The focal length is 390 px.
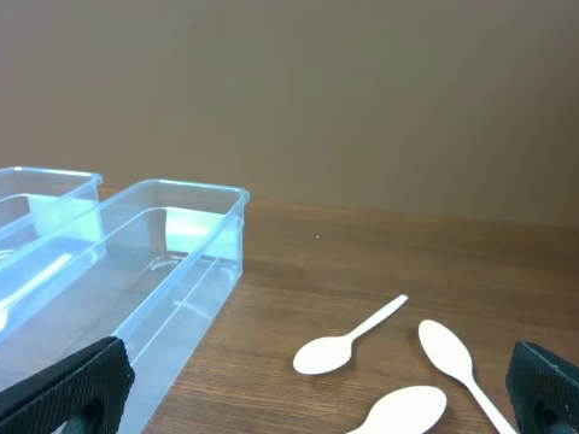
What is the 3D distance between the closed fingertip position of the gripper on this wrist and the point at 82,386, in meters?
0.05

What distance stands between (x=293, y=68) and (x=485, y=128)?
0.29 m

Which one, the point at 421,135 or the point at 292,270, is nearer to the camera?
the point at 292,270

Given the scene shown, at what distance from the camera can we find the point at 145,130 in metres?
0.64

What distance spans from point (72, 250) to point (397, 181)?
439mm

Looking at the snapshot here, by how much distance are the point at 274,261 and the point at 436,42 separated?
14.05 inches

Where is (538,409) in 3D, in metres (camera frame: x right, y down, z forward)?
(0.053, 0.041, 0.079)

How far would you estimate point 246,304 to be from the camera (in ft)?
1.35

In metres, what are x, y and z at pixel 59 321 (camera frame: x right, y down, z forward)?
(-0.217, 0.099, 0.386)

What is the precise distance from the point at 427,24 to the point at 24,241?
518 millimetres

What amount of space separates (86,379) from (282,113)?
54.0 centimetres

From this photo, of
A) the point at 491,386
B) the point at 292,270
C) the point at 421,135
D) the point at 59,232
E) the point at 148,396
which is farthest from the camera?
the point at 421,135

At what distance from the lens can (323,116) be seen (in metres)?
0.58

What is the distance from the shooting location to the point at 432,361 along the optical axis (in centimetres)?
32.9

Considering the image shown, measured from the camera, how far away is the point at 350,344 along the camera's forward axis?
349mm

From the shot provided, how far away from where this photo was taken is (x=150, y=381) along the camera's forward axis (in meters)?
0.28

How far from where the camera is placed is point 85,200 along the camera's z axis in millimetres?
437

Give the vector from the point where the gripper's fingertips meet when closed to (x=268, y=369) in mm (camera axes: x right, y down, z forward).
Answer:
(-24, 94, 237)

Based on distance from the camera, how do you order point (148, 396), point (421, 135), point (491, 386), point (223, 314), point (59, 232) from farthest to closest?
point (421, 135) → point (223, 314) → point (59, 232) → point (491, 386) → point (148, 396)

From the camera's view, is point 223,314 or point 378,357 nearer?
point 378,357

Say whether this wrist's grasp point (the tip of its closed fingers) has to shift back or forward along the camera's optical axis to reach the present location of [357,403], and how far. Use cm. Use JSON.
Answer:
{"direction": "forward", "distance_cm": 20.6}

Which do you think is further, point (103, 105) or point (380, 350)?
point (103, 105)

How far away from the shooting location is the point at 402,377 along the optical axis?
1.056 feet

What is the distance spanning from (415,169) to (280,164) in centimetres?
21.0

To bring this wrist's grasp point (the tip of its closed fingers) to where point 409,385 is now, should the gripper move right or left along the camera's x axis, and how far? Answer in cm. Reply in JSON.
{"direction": "right", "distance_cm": 9.2}

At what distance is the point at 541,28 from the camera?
1.549 feet

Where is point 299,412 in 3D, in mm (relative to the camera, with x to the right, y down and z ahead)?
(8, 147, 294)
